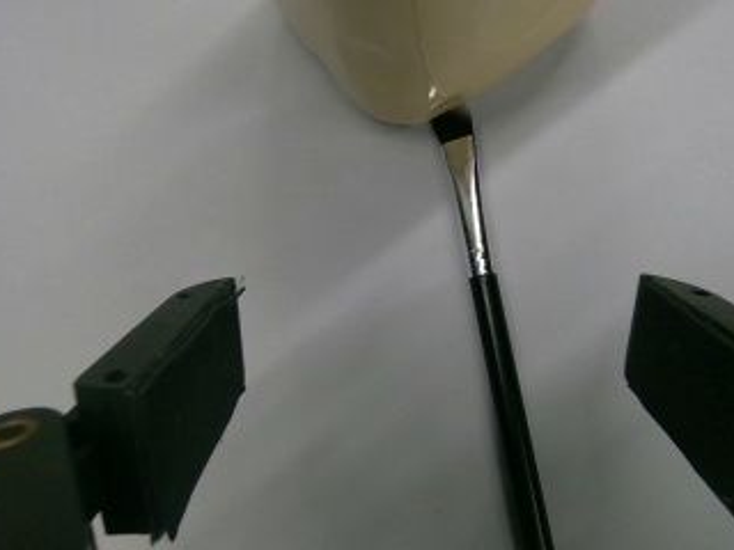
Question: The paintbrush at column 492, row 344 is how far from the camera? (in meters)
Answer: 0.130 m

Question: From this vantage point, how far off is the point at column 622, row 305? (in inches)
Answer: 5.0 in

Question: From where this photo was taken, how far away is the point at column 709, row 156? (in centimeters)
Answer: 13.3 cm

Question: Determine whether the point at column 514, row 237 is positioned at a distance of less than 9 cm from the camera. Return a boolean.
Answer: false

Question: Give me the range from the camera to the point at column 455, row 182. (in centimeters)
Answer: 14.3 cm

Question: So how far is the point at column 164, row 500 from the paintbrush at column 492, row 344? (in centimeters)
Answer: 8.7 cm

